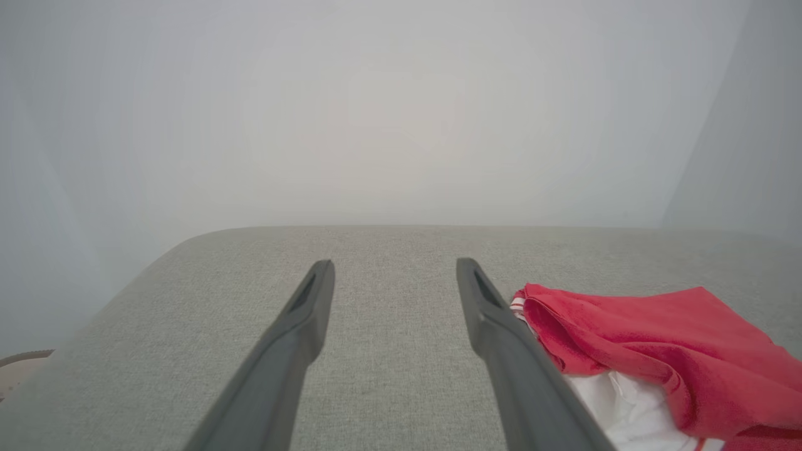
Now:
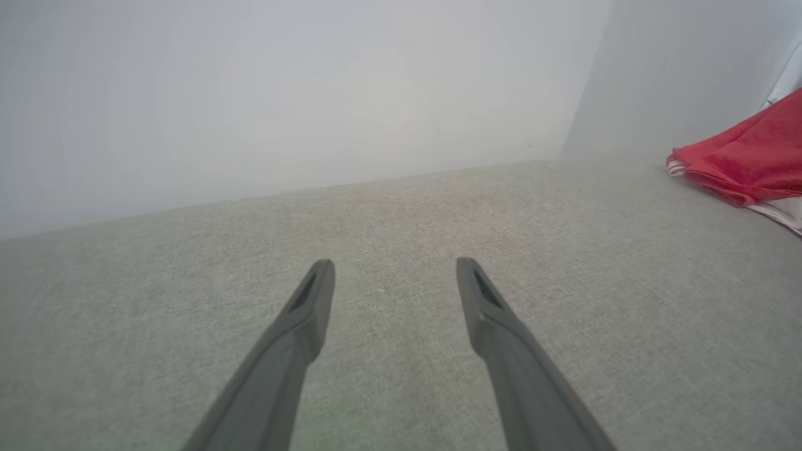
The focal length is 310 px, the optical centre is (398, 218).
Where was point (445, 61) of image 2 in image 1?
[552, 145]
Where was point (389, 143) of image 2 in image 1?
[500, 199]
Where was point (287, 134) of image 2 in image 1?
[430, 184]
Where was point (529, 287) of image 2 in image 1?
[579, 291]
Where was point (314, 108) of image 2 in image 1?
[452, 169]
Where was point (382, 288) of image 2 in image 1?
[491, 274]
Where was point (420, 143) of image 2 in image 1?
[525, 202]
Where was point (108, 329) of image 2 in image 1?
[358, 264]
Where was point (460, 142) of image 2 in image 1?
[559, 205]
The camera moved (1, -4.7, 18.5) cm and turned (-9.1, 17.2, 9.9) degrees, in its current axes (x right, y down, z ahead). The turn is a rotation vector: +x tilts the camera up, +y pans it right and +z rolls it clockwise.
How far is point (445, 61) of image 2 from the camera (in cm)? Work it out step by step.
In image 1: (552, 145)
Lens distortion: small
With the camera's turn undone = (552, 145) rotated by (9.1, -17.2, -9.9) degrees = (436, 83)
Disparity in y = 83 - 61 = 22 px
Pixels from centre = 83 - 218 = -135 px
Depth = (focal length * move down - pixels from centre * move ahead) / disparity = (310 * (-4.7) - (-135) * 18.5) / 22 = (-1457 - (-2497.5)) / 22 = 1040.5 / 22 = 47.3 cm
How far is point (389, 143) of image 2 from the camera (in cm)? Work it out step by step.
In image 1: (500, 199)
Lens distortion: small
With the camera's turn undone = (500, 199) rotated by (9.1, -17.2, -9.9) degrees = (396, 142)
Disparity in x = 396 - 389 = 7 px, too small to triangulate
Depth: about 51.0 cm
